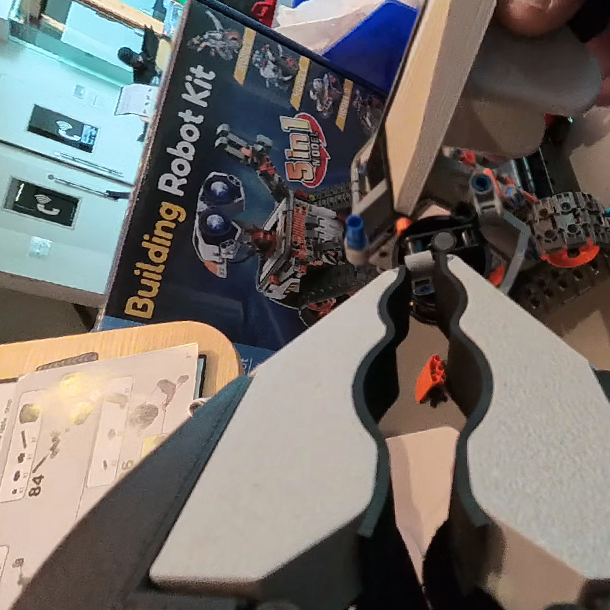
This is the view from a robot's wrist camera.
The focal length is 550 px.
[request] Distance of the kit box seen at (232, 194) from the lens? (Unit: centimeters) Number only.
[reply] 46.4
[request] Of the two, the blue pin seen at (354, 236) and point (181, 254), which one is farther back?
[reply] point (181, 254)
[request] If I drew a straight line from the blue pin seen at (354, 236) to the kit box seen at (232, 194), how long would it be? (Unit: centimeters) Number only.
[reply] 31.9
[request] Which of these is closer to the viewer: point (26, 362) or point (305, 462)?
[reply] point (305, 462)
[request] Check which of point (219, 236) and point (461, 598) is farther from the camera.
[reply] point (219, 236)
